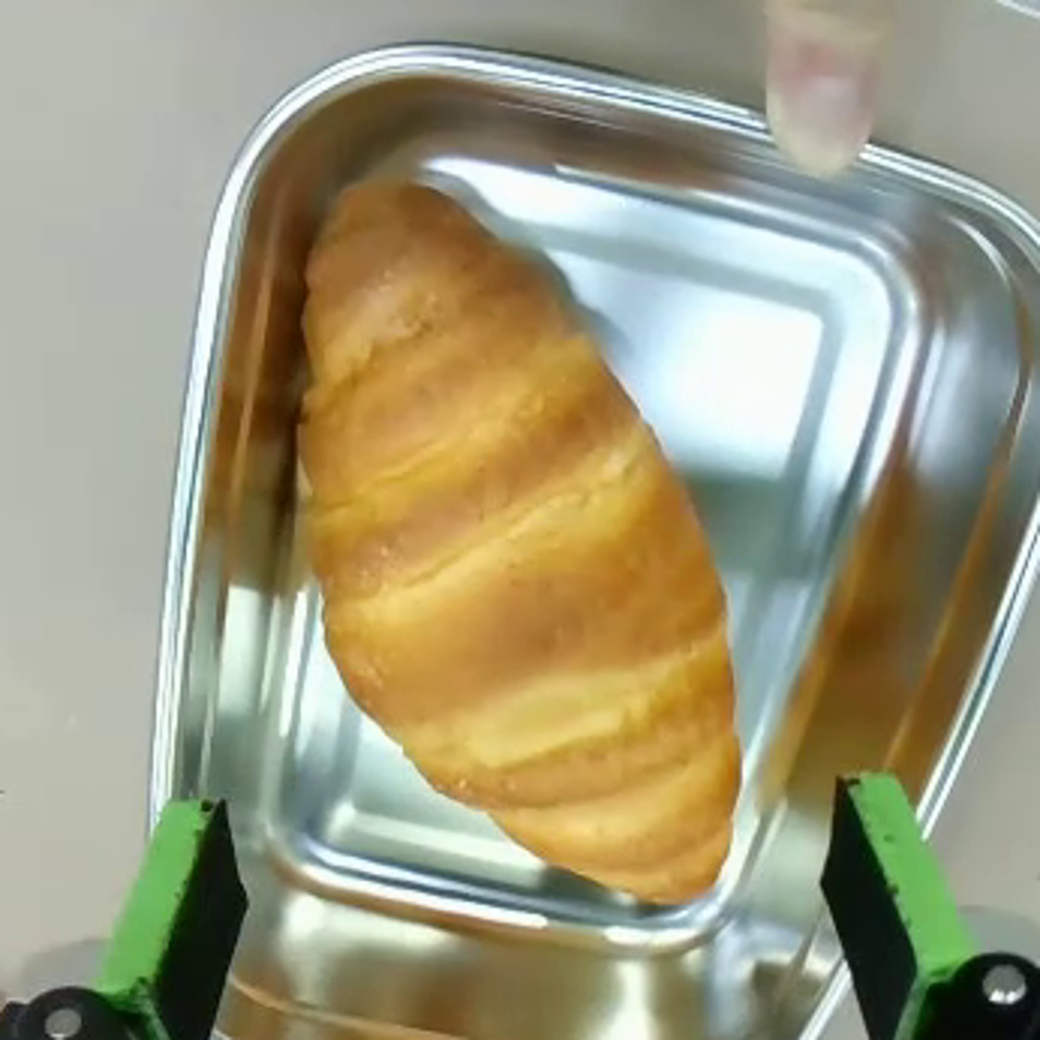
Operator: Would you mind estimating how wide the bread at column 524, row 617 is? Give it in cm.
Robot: 6.3
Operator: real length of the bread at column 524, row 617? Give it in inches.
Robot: 4.6
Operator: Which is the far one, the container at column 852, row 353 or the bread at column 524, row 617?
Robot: container
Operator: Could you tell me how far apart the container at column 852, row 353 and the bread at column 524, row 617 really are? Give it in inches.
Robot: 3.2
